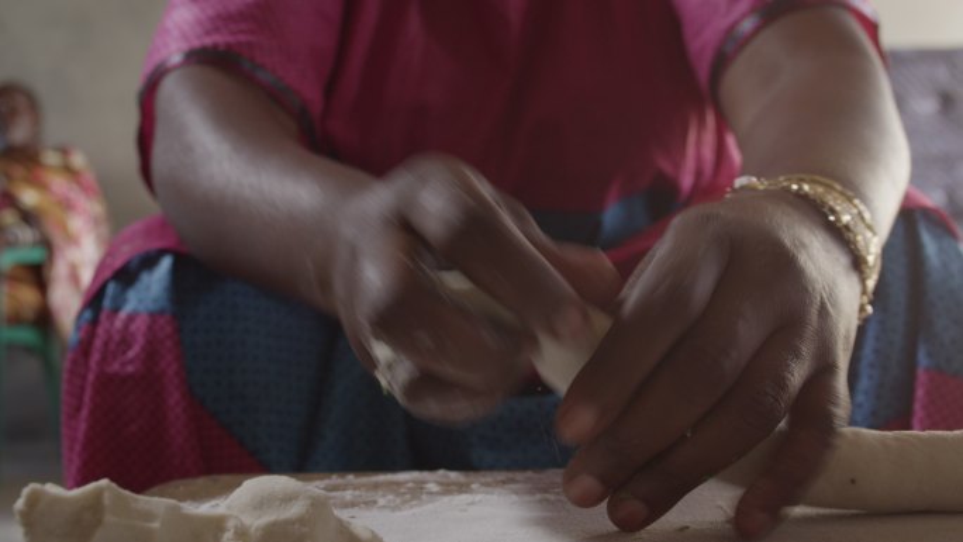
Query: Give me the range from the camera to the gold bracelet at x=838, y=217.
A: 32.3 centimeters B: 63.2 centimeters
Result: B
